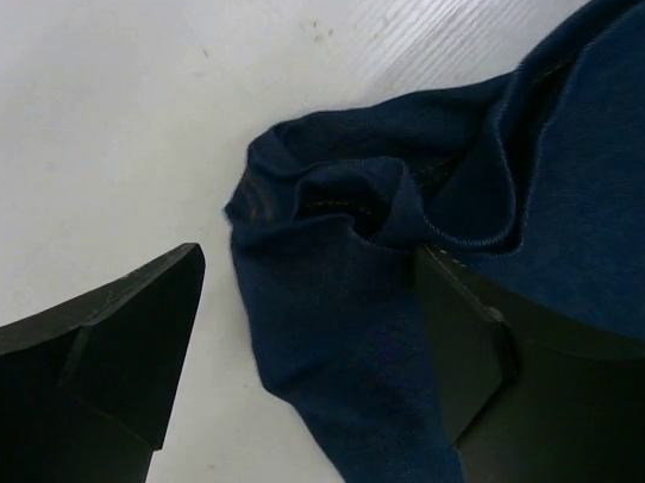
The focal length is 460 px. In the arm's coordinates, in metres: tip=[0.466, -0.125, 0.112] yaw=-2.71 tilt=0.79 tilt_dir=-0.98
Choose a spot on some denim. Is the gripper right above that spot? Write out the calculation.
Denim: at (557, 173)
Where the gripper would land: (322, 230)
Error right in the image ≈ 0.095 m
Error up in the image ≈ 0.022 m
Image right, in the arm's axes = (cos(yaw), sin(yaw)) = (cos(-2.71), sin(-2.71)) = (-0.908, -0.418)
Image up, in the arm's axes = (-sin(yaw), cos(yaw)) = (0.418, -0.908)
Move = error right × image right + error up × image up = 0.095 × (-0.908, -0.418) + 0.022 × (0.418, -0.908) = (-0.077, -0.060) m
Target = tip + move = (0.466, -0.125) + (-0.077, -0.060) = (0.389, -0.185) m
Length of the move = √((-0.077)² + (-0.060)²) = 0.098 m
Lined up (within 0.02 m)? 0.098 ≥ 0.02, so no
